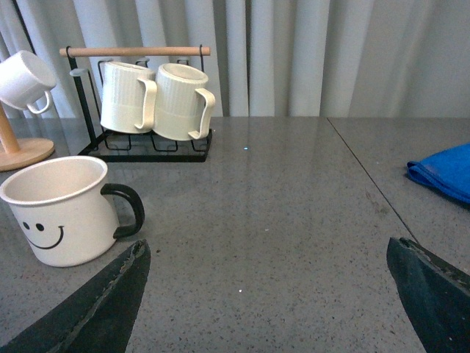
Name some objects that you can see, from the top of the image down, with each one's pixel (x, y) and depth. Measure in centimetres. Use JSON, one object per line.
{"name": "white mug", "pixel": [24, 78], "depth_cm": 45.5}
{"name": "white mug", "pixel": [129, 90], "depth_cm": 43.8}
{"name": "white mug", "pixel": [183, 107], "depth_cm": 43.4}
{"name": "black dish rack", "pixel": [111, 145], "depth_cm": 57.5}
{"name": "wooden mug stand", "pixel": [15, 154], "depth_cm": 53.1}
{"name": "blue cloth", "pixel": [448, 171], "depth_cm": 42.0}
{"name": "white mug", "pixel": [64, 208], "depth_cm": 26.4}

